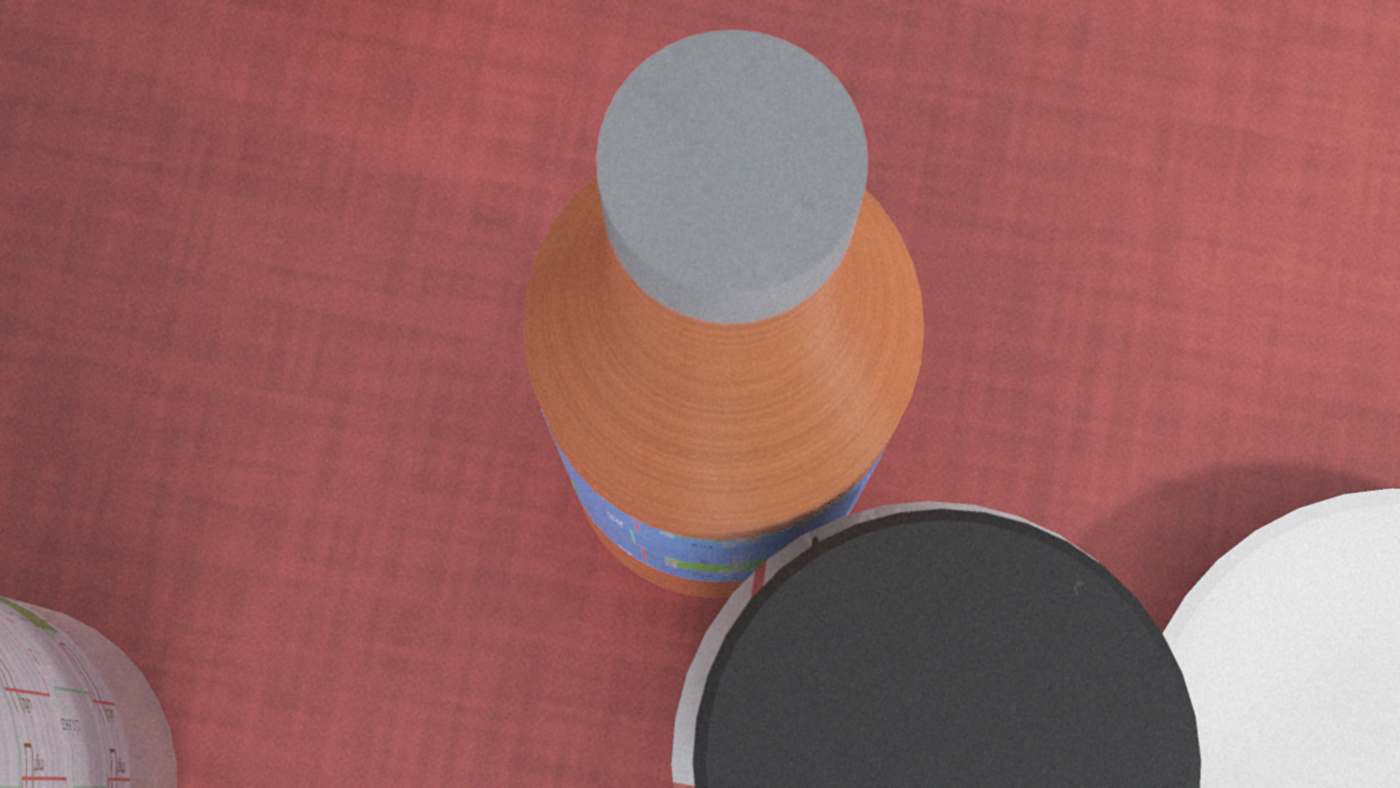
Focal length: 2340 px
how far is it pixel 1266,94 to the bottle near 722,314
Answer in centimeters. 26.6
How far are pixel 1105,585 and pixel 628,637 from each other (centimeters)? 15.4
Which of the bottle near 722,314 and pixel 703,662 is the camera farther from? pixel 703,662
Are the camera and pixel 1266,94 separated by more than 20 cm? (Y/N) Y.
